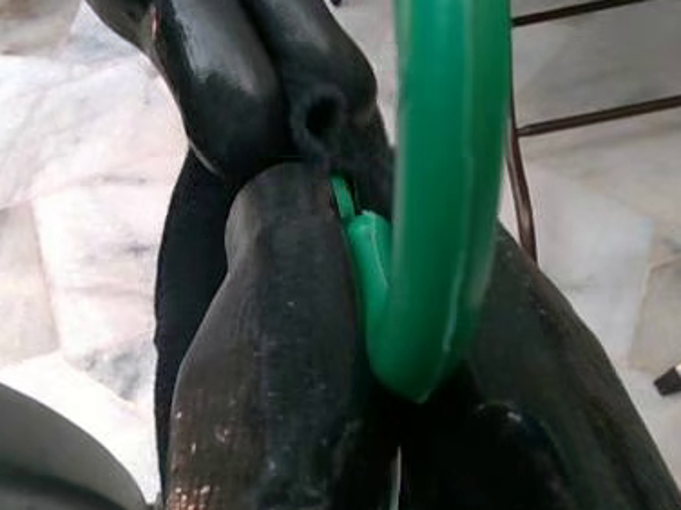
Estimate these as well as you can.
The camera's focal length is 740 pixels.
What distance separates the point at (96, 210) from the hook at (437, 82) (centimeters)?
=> I'd say 120.3 centimeters.
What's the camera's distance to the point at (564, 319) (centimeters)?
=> It's roughly 7.1 centimeters from the lens.
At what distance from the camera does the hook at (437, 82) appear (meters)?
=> Estimated at 0.066 meters.
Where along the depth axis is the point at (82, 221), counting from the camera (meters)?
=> 1.182 meters, roughly.
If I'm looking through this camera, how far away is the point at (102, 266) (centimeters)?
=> It's about 111.8 centimeters away.
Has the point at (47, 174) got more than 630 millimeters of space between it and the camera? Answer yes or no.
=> Yes
